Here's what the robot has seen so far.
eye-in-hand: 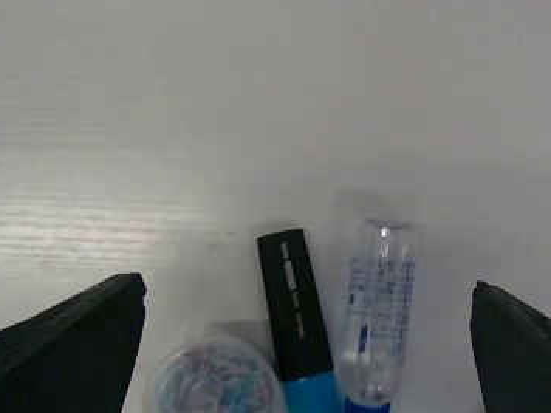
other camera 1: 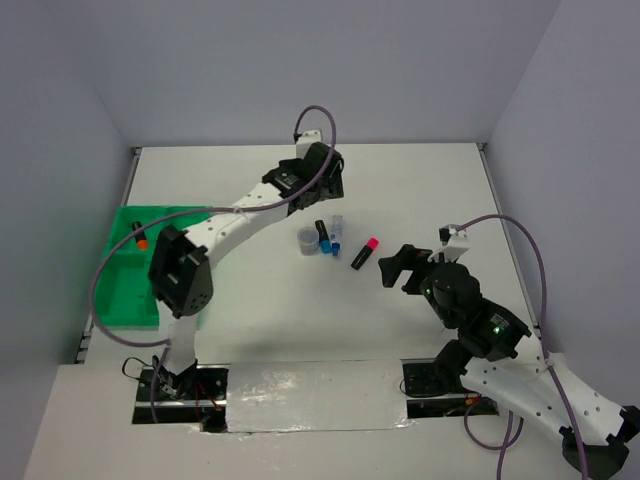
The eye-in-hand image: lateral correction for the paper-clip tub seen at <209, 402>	Left.
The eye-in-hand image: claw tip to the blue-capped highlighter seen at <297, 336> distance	155 millimeters.
